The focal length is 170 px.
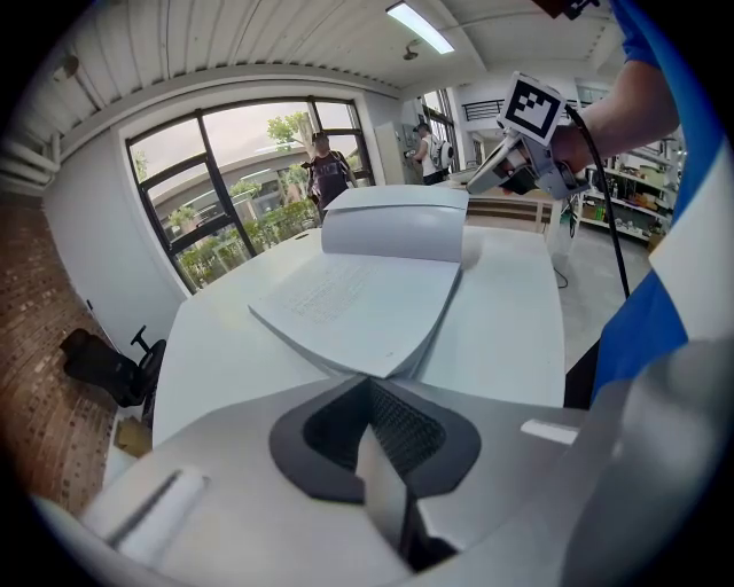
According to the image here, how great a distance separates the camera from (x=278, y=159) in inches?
77.52

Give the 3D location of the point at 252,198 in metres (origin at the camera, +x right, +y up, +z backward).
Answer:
(-1.481, 1.203, -1.907)

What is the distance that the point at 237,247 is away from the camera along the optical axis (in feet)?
6.282

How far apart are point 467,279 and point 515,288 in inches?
2.13

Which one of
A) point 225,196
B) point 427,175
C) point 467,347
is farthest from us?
point 427,175

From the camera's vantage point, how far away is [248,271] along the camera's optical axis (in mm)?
458

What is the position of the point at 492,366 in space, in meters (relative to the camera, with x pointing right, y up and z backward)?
(0.090, -0.054, -0.100)

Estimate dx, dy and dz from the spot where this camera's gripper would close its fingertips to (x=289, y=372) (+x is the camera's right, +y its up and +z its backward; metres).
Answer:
(-0.076, -0.022, -0.030)

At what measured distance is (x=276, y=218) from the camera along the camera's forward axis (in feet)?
7.294

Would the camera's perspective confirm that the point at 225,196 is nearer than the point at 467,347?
No

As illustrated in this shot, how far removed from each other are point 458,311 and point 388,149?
11.404ft

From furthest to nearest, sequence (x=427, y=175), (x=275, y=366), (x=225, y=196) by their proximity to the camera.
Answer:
(x=427, y=175)
(x=225, y=196)
(x=275, y=366)

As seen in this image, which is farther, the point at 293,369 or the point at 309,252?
the point at 309,252

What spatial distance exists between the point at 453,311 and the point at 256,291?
0.340 meters

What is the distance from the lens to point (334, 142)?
241.0cm

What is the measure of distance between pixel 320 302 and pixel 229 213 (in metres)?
2.364

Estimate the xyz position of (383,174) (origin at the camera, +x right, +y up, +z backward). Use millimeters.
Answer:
(362, 2182, -2926)

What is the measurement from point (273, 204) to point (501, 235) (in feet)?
8.739

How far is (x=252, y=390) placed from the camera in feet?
0.423

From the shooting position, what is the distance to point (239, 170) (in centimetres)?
165.6

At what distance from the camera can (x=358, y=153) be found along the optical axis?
278.8cm

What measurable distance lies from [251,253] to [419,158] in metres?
2.997

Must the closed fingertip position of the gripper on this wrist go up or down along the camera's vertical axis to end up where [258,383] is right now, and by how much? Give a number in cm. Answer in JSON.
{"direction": "down", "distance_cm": 3.5}

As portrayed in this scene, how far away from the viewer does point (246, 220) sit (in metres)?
1.916

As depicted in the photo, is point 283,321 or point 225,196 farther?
point 225,196

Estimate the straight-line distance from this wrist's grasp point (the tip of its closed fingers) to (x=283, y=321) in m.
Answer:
0.126

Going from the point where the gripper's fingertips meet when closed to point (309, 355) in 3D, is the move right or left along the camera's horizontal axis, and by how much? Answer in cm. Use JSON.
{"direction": "left", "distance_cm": 5.8}
